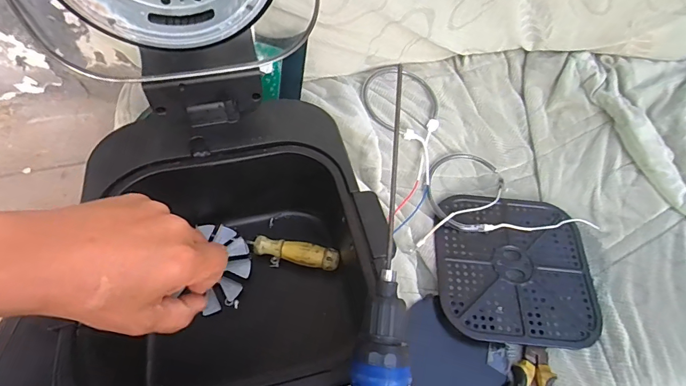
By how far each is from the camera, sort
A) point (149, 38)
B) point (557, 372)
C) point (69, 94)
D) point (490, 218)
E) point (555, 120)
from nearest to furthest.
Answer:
point (149, 38) < point (557, 372) < point (490, 218) < point (555, 120) < point (69, 94)

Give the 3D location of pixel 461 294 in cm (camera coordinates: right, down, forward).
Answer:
(15.7, 13.5, 55.2)

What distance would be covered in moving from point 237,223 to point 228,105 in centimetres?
15.4

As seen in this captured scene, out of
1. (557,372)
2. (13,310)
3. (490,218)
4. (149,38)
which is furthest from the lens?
(490,218)

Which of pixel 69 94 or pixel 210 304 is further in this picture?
pixel 69 94

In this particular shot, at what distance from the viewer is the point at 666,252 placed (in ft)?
1.887

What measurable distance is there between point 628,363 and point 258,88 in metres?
0.559

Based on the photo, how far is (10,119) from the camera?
1.004 metres

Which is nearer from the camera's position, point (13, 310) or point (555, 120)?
point (13, 310)

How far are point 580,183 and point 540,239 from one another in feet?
0.433

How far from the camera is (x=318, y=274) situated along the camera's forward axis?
490mm

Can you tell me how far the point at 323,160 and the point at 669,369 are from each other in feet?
1.631

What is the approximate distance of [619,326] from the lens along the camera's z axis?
0.542m

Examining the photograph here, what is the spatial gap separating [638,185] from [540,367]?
1.076ft

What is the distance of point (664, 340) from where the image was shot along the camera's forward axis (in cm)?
52.9

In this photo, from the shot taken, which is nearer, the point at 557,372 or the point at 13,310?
the point at 13,310

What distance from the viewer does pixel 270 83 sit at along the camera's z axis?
584mm

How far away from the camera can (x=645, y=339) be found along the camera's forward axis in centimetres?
53.0

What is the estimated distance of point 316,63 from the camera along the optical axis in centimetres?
62.8

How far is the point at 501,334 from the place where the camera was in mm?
533

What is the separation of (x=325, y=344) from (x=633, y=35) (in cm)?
69.0

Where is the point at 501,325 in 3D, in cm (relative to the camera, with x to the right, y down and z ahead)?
(20.3, 17.0, 53.4)

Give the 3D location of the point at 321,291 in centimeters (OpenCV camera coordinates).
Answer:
(-2.5, 11.4, 48.2)
